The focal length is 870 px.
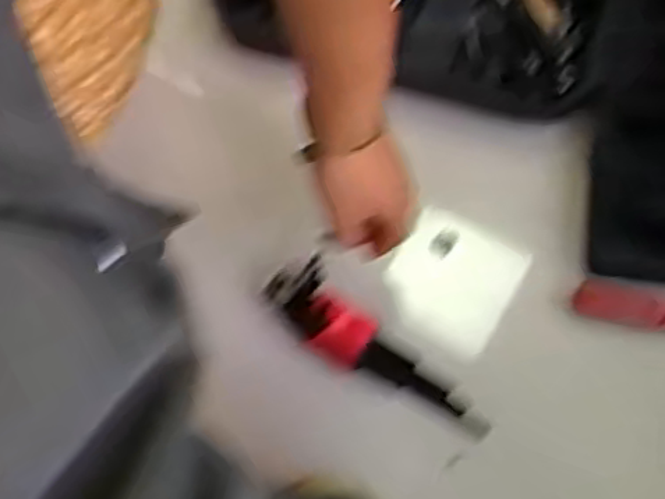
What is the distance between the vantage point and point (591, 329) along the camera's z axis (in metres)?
0.671

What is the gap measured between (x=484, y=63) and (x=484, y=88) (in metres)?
0.031

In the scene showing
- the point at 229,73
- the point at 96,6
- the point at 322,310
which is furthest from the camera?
the point at 229,73

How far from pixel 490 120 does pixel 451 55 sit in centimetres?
7.9

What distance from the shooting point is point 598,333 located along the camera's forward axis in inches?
26.43

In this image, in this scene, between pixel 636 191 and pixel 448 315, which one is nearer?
pixel 636 191

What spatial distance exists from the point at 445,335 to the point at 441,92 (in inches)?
8.15

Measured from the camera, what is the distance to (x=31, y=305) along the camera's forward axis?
0.191 meters

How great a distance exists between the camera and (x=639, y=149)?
64.8 centimetres

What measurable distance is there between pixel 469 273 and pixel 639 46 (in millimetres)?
232

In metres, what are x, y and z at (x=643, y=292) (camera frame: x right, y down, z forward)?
(0.233, 0.032, 0.644)

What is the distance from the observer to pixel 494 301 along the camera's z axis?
28.09 inches

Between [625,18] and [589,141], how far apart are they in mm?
134

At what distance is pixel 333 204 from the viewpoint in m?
0.528

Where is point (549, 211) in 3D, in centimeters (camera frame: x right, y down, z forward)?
(16.9, -3.0, 67.0)

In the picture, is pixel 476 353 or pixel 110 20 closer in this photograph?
pixel 110 20

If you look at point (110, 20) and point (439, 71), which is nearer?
point (110, 20)

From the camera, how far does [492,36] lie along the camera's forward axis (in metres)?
0.732

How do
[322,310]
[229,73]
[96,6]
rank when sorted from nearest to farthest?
[96,6] → [322,310] → [229,73]

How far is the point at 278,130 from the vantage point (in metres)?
0.770

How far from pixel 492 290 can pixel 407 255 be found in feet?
0.281

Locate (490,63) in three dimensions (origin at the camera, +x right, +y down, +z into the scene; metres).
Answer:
(0.131, -0.155, 0.719)

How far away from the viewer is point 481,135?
0.697 meters
